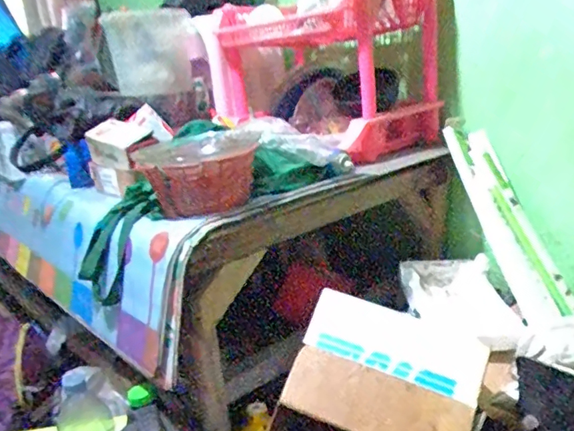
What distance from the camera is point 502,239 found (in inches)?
40.51

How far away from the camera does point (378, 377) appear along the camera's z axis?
28.13 inches

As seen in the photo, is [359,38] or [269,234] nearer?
[269,234]

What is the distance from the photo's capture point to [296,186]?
0.880 m

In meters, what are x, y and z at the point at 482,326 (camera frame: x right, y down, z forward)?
(0.403, 0.228, 1.026)

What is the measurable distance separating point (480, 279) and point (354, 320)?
1.460 feet

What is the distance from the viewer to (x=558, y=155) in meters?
1.000

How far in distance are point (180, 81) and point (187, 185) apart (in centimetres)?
46.3

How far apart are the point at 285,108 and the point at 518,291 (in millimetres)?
654

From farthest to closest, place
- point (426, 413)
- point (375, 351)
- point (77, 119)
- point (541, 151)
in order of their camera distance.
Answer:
point (77, 119) → point (541, 151) → point (375, 351) → point (426, 413)

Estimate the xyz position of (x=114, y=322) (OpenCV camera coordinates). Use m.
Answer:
(-0.294, 0.183, 0.879)

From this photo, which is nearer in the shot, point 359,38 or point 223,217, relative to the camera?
point 223,217

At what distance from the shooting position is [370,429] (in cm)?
69.2

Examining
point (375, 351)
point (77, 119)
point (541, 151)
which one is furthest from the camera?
point (77, 119)

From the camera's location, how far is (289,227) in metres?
0.884

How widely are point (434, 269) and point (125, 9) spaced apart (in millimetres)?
870

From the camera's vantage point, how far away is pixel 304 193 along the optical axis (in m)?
0.879

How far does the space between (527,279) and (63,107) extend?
40.45 inches

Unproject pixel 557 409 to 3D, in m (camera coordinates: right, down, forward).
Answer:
(0.412, 0.296, 0.756)

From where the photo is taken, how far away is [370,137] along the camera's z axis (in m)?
1.005

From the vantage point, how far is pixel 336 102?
119.6cm

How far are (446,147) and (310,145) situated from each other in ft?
1.114

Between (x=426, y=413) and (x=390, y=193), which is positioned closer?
(x=426, y=413)
